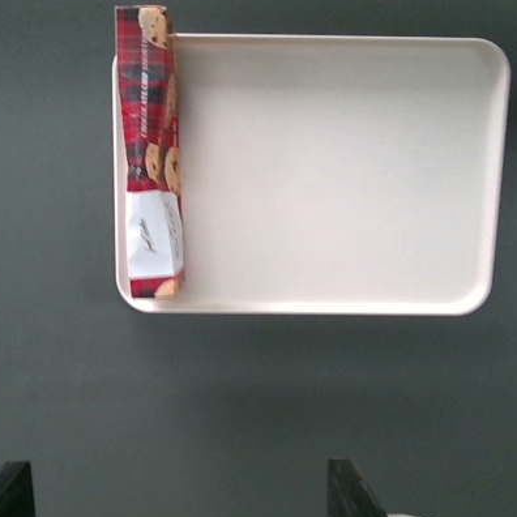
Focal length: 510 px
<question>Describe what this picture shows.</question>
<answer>A red plaid package of chocolate chip shortbread lies along the left side of an otherwise empty off-white tray on a dark grey surface, with dark gripper fingers at the bottom edge.</answer>
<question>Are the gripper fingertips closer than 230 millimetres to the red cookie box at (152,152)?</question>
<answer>no</answer>
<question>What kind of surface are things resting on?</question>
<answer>They are on a plain, dark grey surface.</answer>
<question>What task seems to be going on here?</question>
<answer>A robot or hand-held gripper seems to be picking up or placing a packaged item at a tray.</answer>
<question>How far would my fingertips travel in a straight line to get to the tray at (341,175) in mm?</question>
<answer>about 389 millimetres</answer>
